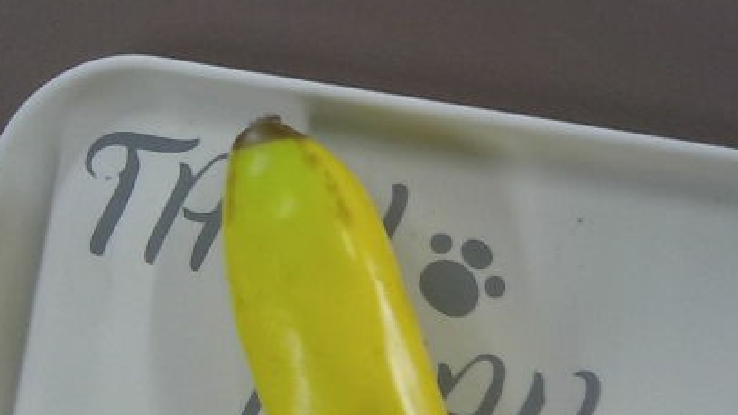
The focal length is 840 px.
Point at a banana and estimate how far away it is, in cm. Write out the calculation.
Pixel: (325, 320)
Edge pixels: (255, 382), (421, 337)
Size in pixels = √((421 - 255)² + (382 - 337)²) = 172 px
Physical size ≈ 3.6 cm
Depth = focal length · physical size / size in pixels = 840 · 3.6 / 172 = 17.6 cm
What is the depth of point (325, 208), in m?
0.177
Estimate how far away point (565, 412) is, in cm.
20.4
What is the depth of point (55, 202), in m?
0.214
